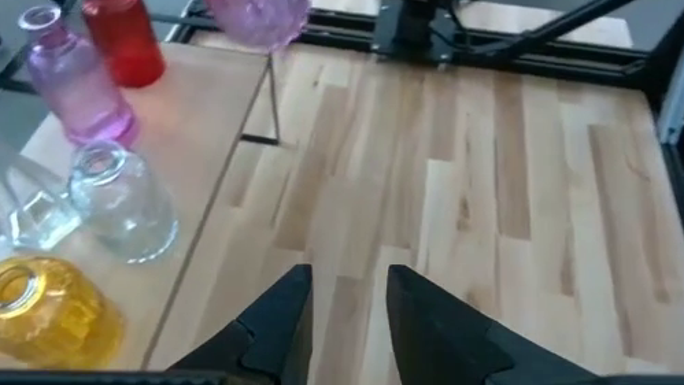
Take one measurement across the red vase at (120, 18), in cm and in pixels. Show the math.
Real size ≈ 5.5 cm
Edge pixels: (90, 30), (145, 10)
Size in the image = √((145 - 90)² + (30 - 10)²) = 59 px
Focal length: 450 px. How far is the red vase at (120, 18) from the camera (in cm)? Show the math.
Depth = focal length · real size / size in the image = 450 · 5.5 / 59 = 41.9 cm
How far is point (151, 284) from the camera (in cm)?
34.8
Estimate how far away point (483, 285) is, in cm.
50.5
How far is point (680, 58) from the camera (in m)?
0.618
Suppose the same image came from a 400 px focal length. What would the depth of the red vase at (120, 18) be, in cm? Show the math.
Depth = focal length · real size / size in the image = 400 · 5.5 / 59 = 37.3 cm
